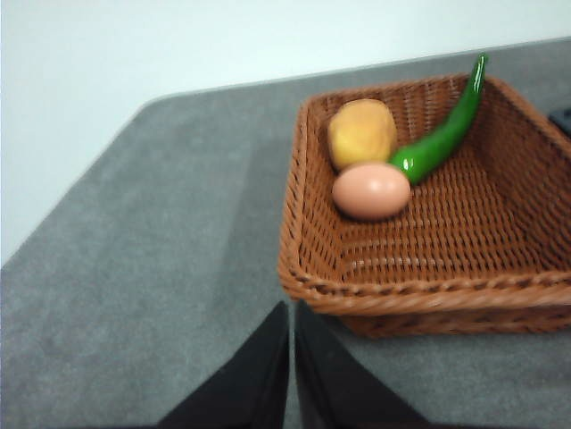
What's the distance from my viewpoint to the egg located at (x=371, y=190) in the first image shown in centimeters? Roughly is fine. 30
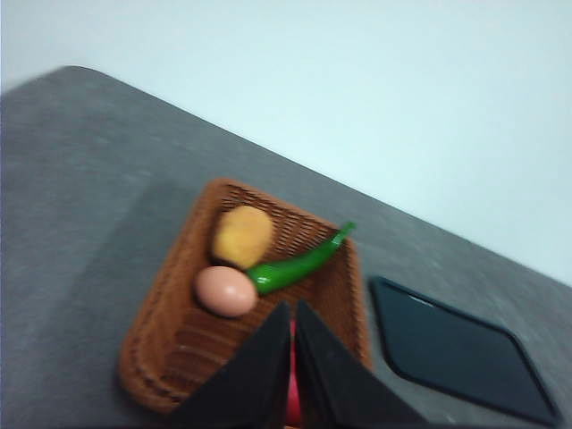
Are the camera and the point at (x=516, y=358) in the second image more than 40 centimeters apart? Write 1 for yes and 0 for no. 1
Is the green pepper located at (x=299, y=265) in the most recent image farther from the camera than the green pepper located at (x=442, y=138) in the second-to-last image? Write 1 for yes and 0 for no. 1
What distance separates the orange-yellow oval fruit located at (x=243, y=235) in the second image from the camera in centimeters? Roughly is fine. 41
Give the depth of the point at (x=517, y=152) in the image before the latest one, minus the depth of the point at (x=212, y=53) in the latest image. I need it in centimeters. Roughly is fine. -36
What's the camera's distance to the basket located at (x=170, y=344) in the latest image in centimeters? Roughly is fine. 33
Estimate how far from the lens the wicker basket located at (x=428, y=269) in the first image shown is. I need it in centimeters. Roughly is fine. 27
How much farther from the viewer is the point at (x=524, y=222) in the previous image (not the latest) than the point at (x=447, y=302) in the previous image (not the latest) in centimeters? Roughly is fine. 11
